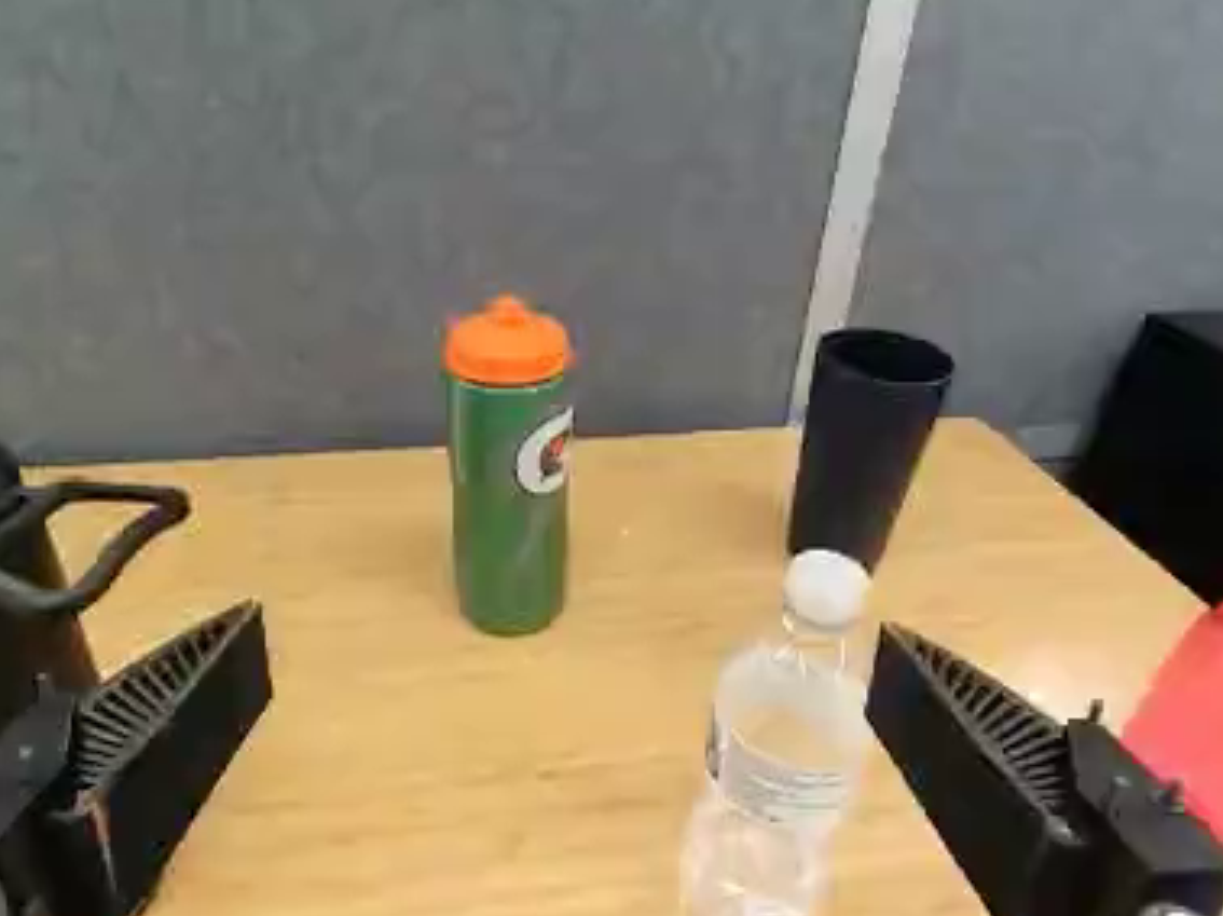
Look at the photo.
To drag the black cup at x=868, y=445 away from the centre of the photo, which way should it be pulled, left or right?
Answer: Right.
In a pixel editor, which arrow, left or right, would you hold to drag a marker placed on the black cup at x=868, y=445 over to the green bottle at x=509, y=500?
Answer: Left.
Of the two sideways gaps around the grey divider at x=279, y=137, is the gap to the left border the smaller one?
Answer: Yes.
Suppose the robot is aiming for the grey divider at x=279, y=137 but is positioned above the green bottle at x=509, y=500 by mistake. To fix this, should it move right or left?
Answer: Left.
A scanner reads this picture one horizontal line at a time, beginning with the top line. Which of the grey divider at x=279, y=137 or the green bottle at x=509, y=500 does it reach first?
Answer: The grey divider.
